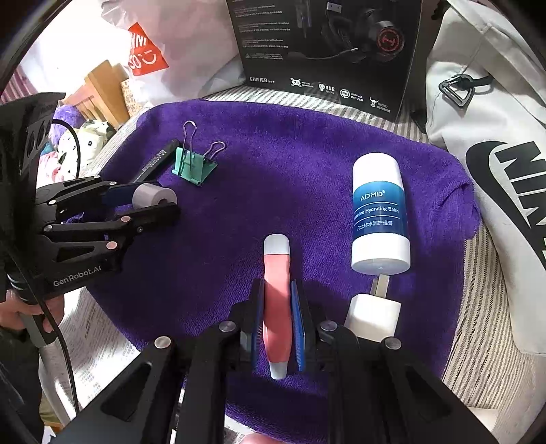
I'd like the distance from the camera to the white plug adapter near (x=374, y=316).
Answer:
91 millimetres.
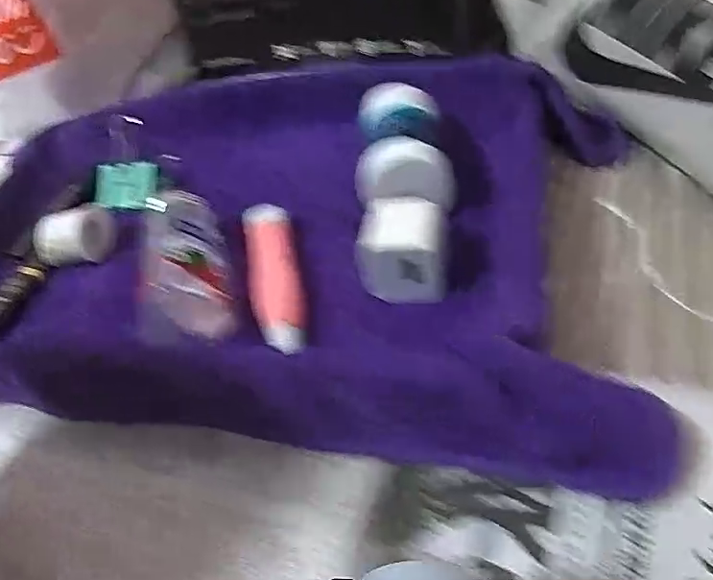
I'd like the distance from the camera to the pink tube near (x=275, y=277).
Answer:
233 millimetres.
